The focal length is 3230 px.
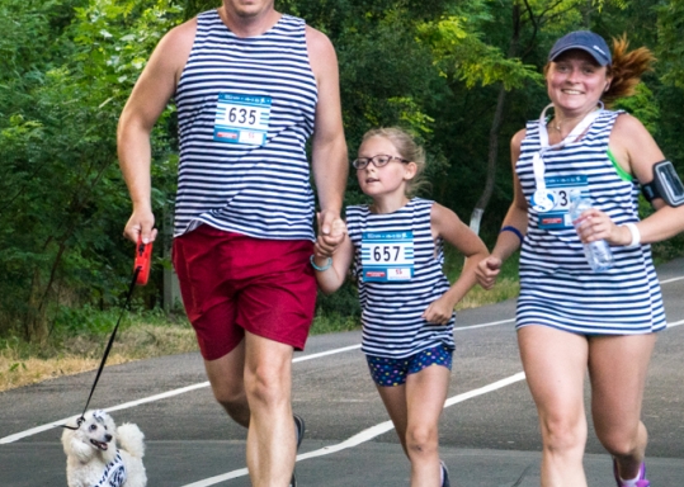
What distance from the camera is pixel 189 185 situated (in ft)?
41.0

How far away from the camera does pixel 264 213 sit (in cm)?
1235

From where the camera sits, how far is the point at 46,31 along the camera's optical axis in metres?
45.5

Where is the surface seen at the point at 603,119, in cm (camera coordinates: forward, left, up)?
(1148, -93, 44)

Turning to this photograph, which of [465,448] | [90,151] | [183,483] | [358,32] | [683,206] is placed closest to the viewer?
[683,206]

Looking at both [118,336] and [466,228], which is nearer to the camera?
[466,228]

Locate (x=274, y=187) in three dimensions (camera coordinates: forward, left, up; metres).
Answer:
(12.35, 0.26, 0.22)

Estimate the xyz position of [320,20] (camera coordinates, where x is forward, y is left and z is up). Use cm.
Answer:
(5499, 37, 379)

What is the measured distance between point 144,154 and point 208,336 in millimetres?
768

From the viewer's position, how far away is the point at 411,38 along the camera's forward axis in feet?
192

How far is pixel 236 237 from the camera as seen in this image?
1238 cm

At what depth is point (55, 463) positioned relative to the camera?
19.5 meters

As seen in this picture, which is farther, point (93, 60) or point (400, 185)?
point (93, 60)

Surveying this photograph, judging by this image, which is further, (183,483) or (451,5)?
(451,5)

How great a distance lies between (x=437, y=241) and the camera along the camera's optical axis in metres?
12.9

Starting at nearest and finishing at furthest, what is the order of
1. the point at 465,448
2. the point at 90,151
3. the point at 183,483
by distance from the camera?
the point at 183,483 → the point at 465,448 → the point at 90,151

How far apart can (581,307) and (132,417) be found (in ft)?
44.5

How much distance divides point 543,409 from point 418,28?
49227 millimetres

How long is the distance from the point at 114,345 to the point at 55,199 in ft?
6.07

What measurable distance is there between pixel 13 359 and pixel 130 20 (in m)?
20.3

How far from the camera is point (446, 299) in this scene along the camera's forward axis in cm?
1245

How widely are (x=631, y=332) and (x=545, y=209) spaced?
52 centimetres

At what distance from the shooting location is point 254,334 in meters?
12.4
